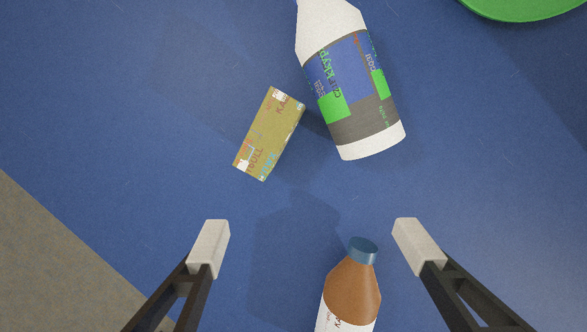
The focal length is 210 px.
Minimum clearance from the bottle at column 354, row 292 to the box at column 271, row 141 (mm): 112 millimetres
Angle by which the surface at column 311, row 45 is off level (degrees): 38 degrees
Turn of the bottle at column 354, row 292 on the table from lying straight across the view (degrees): 81 degrees
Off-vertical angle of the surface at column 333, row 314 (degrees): 47 degrees
